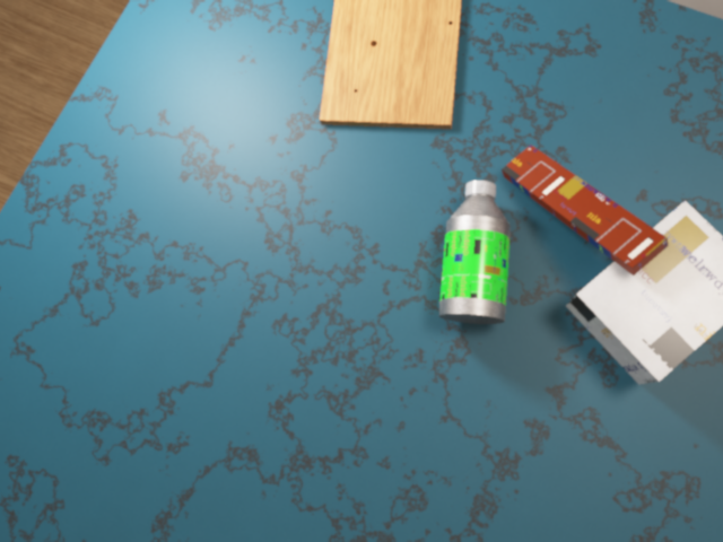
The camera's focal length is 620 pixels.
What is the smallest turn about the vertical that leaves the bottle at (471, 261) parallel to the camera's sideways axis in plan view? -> 84 deg
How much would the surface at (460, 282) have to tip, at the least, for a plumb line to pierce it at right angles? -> 24 deg
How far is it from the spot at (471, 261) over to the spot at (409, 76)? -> 23.7 cm
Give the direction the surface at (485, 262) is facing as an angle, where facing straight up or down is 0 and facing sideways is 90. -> 17 deg
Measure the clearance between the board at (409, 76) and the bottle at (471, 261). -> 7.9 cm
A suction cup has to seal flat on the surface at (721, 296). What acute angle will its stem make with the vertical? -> 0 deg
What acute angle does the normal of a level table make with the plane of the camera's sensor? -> 74 deg
